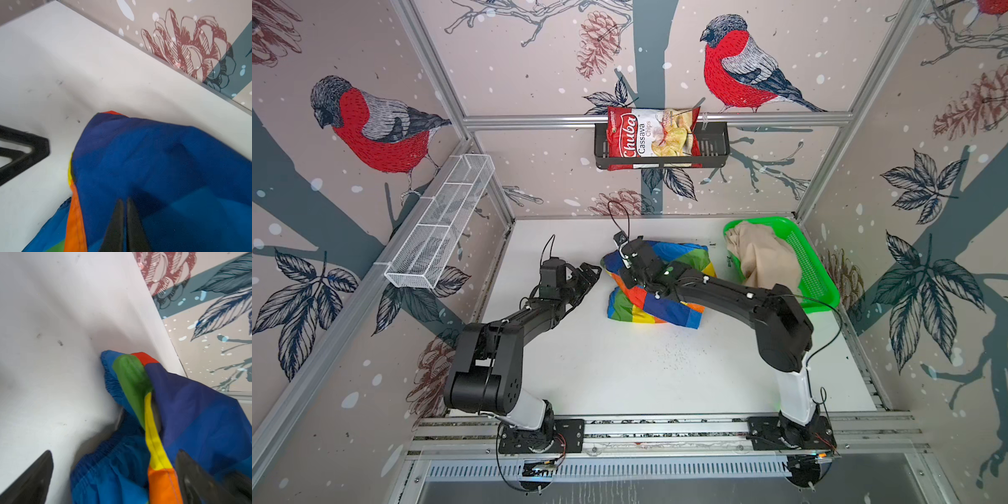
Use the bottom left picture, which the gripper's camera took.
How far are the tips of the gripper jaws from the gathered blue elastic waistband near (109, 461)? [mm] A rough figure will do. Format: JSON Answer: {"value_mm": 86}
